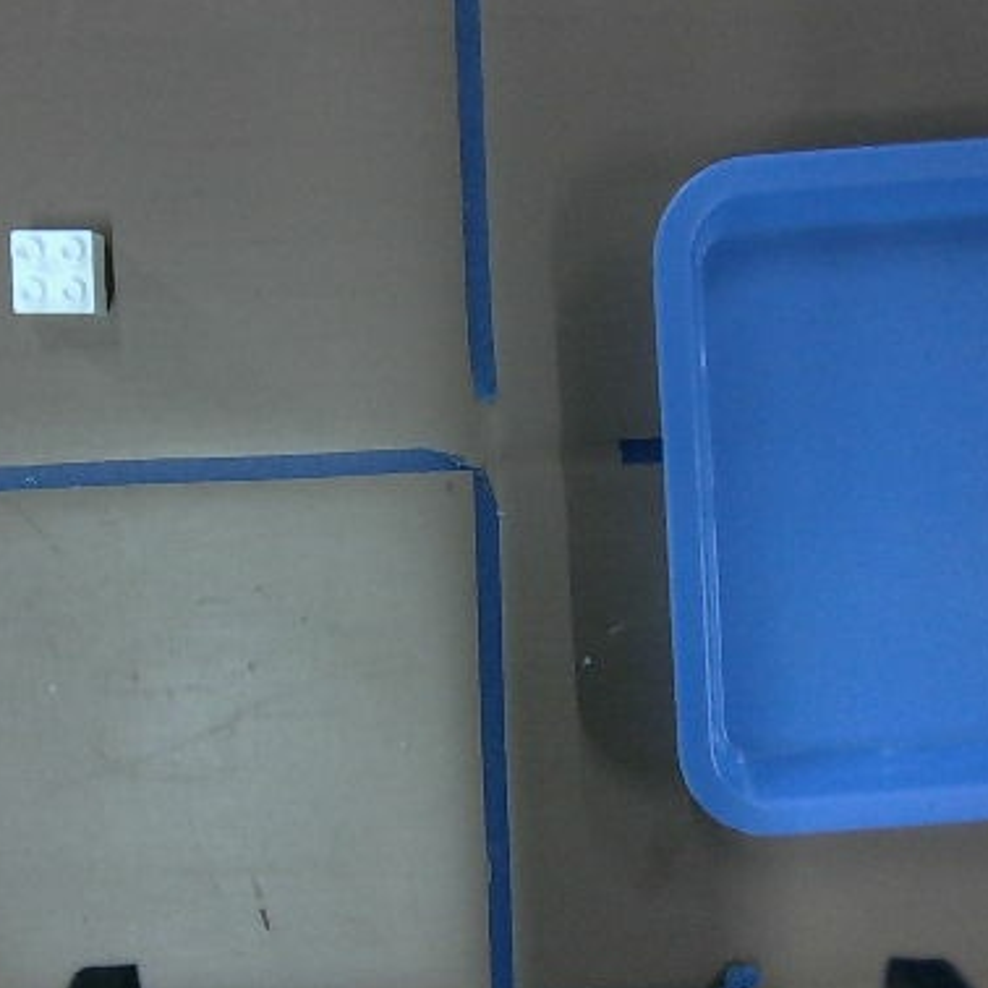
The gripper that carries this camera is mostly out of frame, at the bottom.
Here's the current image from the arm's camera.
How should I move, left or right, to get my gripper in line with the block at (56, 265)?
Left
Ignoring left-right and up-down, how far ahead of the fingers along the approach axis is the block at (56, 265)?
0.33 m
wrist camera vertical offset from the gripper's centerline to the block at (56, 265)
Up 0.13 m
